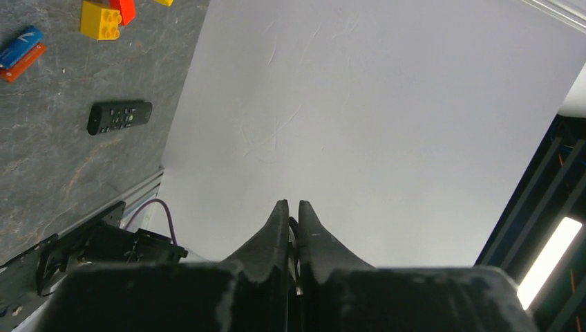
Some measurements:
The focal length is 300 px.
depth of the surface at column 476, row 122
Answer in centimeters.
approximately 75.3 centimeters
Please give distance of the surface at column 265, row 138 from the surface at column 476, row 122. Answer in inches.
approximately 21.2 inches
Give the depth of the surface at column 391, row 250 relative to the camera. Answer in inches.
approximately 33.4 inches
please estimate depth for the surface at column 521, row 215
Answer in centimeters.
approximately 258.2 centimeters
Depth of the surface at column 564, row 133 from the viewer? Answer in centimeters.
approximately 244.7 centimeters
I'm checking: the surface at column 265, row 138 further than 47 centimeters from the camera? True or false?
true
